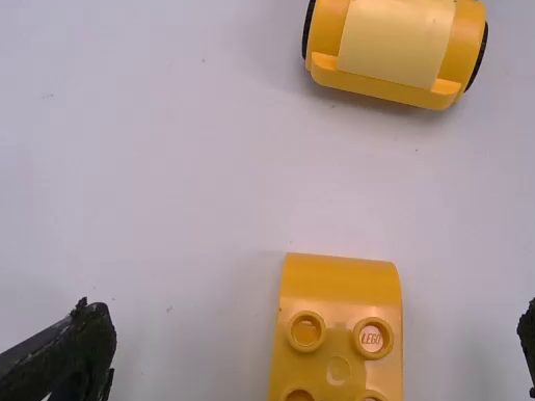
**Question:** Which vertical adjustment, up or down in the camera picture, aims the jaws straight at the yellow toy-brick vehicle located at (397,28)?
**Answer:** up

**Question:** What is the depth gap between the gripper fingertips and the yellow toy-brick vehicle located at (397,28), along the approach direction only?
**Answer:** 0.058 m

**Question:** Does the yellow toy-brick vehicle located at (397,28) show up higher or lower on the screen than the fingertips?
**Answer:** higher

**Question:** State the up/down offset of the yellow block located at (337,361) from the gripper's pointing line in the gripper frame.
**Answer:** 0.006 m down

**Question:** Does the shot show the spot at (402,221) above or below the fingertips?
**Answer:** above

